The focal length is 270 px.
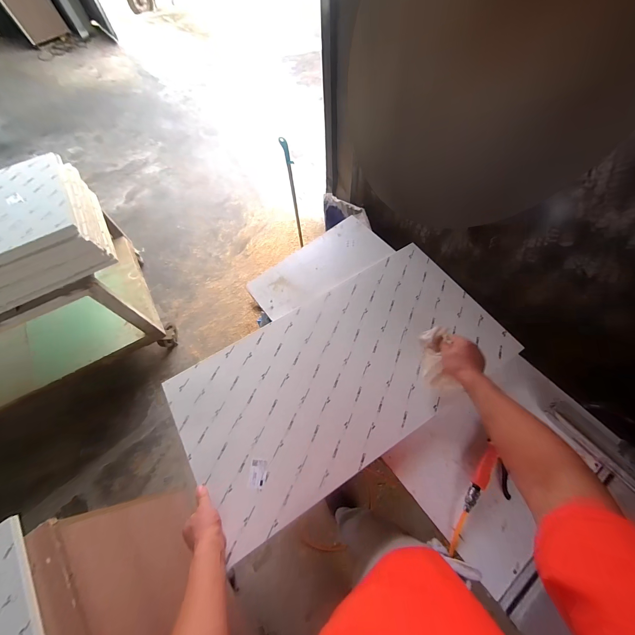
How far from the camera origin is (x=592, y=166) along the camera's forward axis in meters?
0.616

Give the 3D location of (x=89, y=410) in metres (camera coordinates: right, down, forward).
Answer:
(-1.320, 0.538, 1.582)

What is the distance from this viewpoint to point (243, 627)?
3.874 feet

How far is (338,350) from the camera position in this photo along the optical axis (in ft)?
2.534

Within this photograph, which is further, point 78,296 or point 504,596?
point 78,296

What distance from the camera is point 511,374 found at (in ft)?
2.432

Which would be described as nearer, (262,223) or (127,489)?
(127,489)

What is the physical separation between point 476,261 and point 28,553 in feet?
4.914

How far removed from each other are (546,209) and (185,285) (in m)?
1.982

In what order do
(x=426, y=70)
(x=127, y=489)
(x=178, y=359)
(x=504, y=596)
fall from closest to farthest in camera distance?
(x=504, y=596)
(x=426, y=70)
(x=127, y=489)
(x=178, y=359)

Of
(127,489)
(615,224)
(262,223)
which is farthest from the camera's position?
(262,223)

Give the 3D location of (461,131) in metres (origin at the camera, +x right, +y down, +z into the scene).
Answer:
(0.459, -0.592, 0.870)

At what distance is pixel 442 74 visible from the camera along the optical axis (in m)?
0.816

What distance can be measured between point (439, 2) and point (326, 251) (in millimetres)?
692

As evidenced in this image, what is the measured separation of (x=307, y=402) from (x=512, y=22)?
1058mm

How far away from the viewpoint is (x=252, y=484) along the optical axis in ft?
2.084

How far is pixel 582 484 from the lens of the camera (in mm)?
348

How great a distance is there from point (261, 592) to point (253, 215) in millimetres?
2311

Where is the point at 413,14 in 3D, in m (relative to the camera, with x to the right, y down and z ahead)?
(0.261, -0.824, 0.743)

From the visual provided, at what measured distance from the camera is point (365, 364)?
2.461 feet

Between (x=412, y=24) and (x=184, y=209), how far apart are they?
2.088 metres

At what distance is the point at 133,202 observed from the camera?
2346 mm

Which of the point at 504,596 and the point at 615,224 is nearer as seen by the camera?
the point at 504,596
